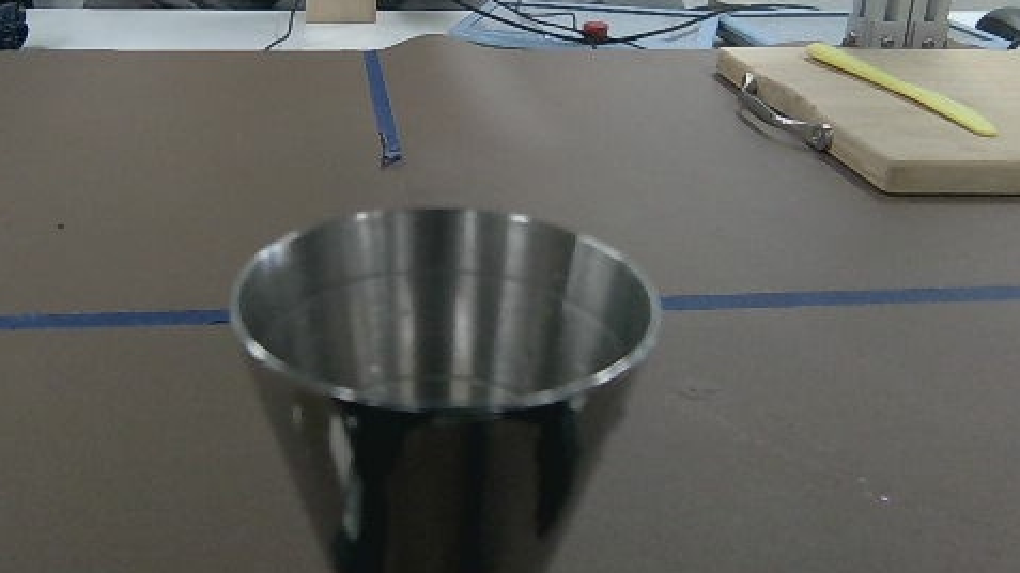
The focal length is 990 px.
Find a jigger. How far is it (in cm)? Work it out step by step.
Position in the image: (441, 358)
Edges: (330, 560), (490, 215)
Apparent size = √((490 - 330)² + (560 - 215)²) = 380 px
True size ≈ 5.8 cm
Depth = focal length · true size / apparent size = 990 · 5.8 / 380 = 15.1 cm
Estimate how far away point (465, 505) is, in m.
0.13
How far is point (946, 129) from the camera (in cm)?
51.4
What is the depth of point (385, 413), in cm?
12.2
